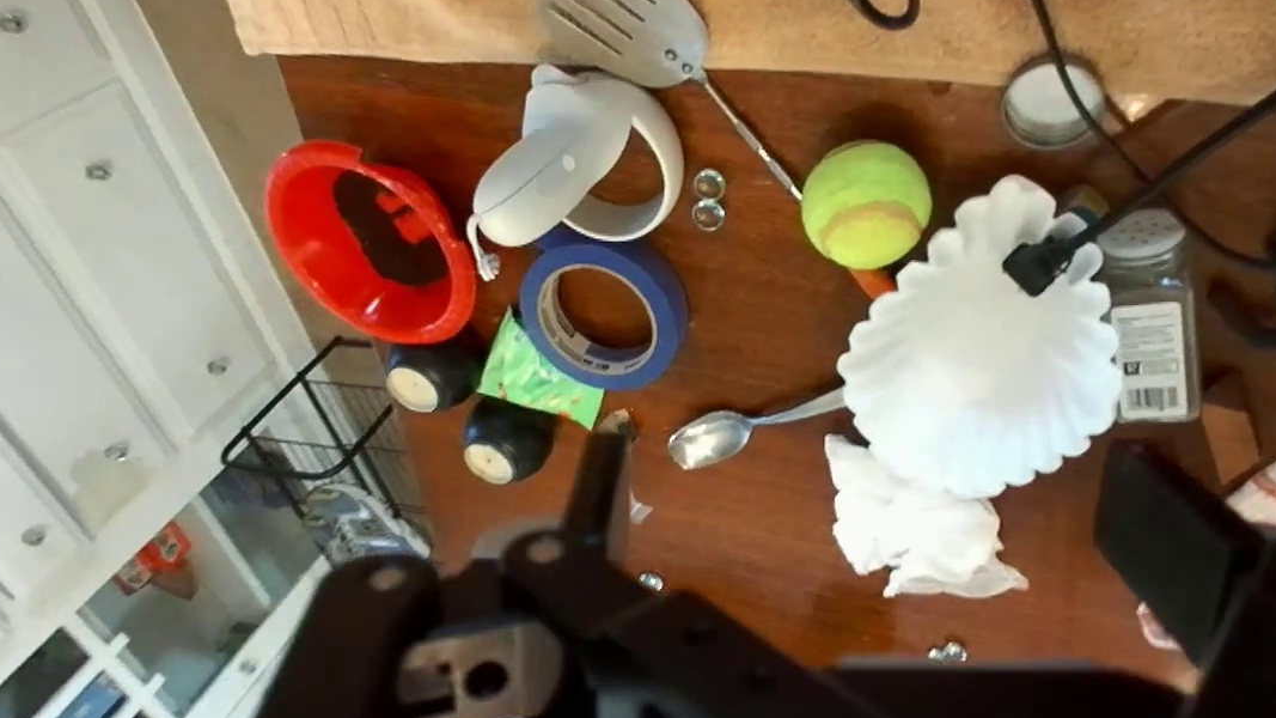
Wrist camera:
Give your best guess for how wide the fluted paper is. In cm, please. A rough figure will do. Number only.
16

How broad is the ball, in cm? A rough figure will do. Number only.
6

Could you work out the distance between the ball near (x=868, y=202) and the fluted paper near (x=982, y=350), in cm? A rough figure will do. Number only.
11

